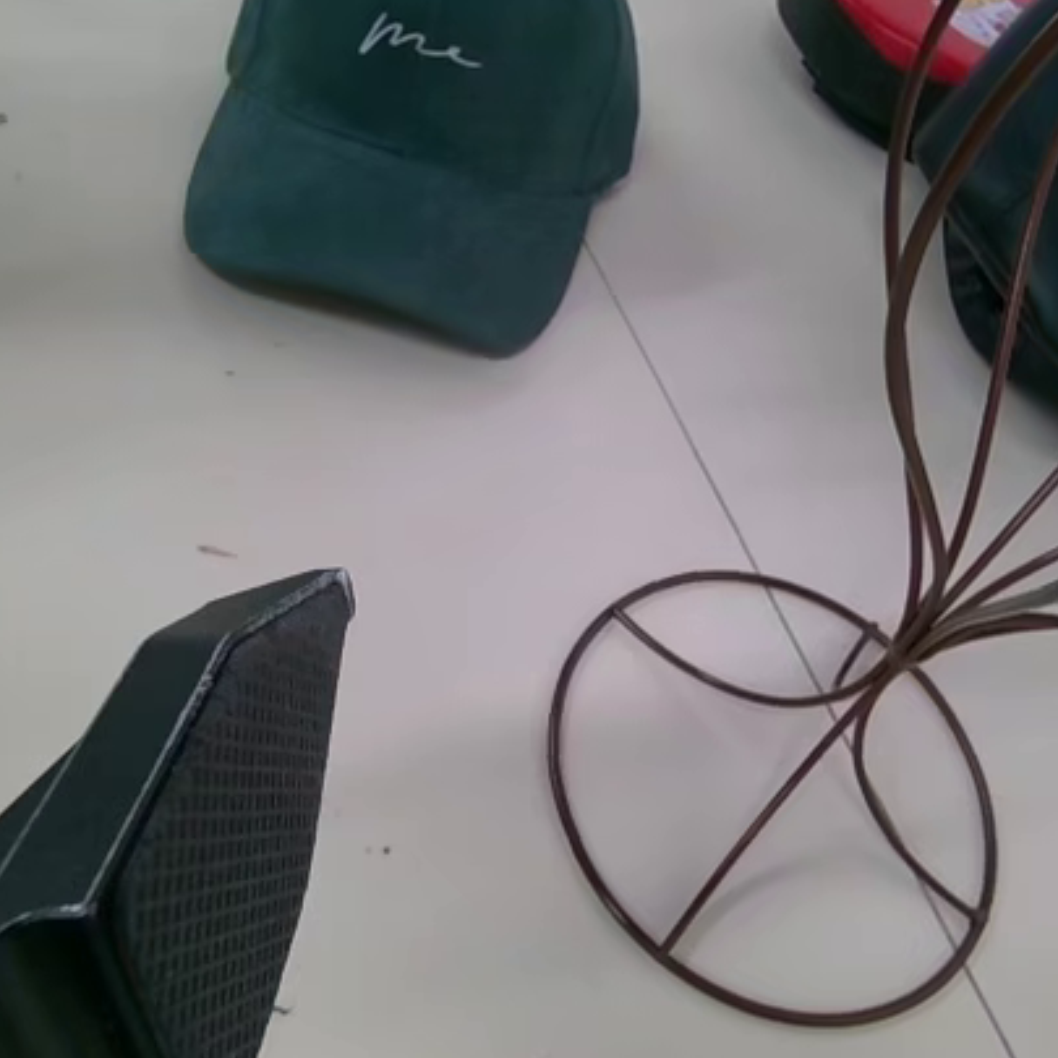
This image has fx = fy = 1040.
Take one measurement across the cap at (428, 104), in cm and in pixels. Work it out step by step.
Physical span ≈ 18.7 cm
Endpoints: (230, 46), (628, 164)
Apparent span = √((628 - 230)² + (164 - 46)²) = 415 px
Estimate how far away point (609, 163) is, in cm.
49.4
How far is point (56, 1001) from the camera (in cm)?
5.8
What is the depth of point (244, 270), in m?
0.380
